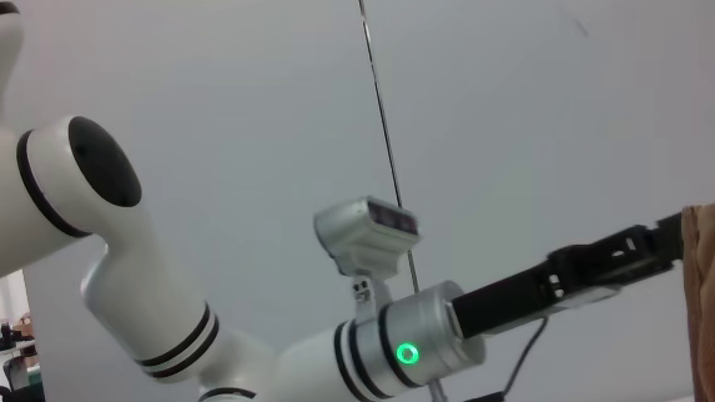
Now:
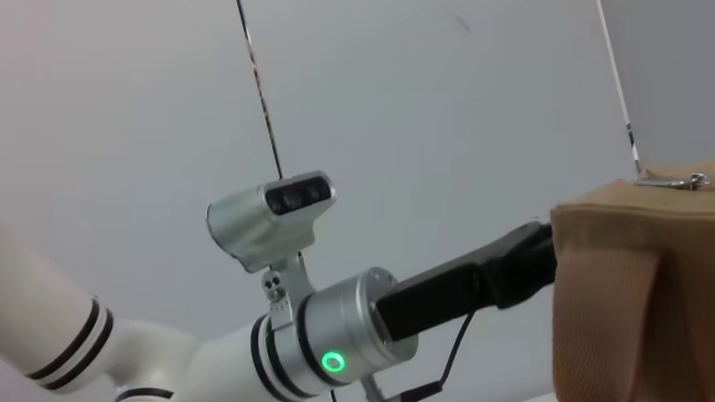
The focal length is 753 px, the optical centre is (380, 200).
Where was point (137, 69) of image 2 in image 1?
[264, 65]
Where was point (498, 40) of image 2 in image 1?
[615, 42]
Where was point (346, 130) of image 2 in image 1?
[458, 128]
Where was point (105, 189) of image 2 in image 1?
[231, 177]
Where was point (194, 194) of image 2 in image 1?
[311, 185]
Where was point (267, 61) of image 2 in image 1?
[385, 61]
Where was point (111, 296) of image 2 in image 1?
[233, 278]
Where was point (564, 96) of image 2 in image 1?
[682, 100]
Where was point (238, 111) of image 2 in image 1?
[356, 107]
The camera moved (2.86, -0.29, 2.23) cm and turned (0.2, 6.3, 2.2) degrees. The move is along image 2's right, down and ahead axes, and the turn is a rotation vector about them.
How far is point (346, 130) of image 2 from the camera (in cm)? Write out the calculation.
Match in image 1: (458, 128)
Lens distortion: small
Without the rotation = (458, 128) rotated by (-0.2, -6.3, -2.2) degrees = (372, 130)
Disparity in x = 372 - 346 = 26 px
Pixels from centre = 372 - 380 = -8 px
Depth = (focal length * move right - pixels from centre * move ahead) / disparity = (753 * 2.86 - (-8) * 2.23) / 26 = (2153.58 - (-17.84)) / 26 = 2171.42 / 26 = 83.5 cm
